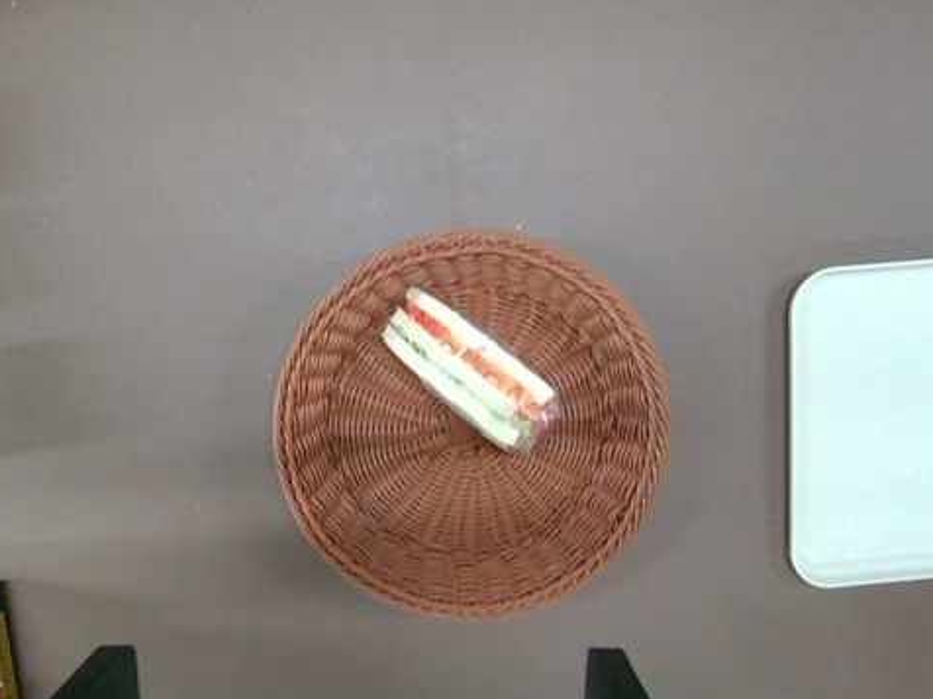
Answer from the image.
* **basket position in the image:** (400, 504)
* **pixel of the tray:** (922, 418)
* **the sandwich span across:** 53mm.
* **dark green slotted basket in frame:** 0.
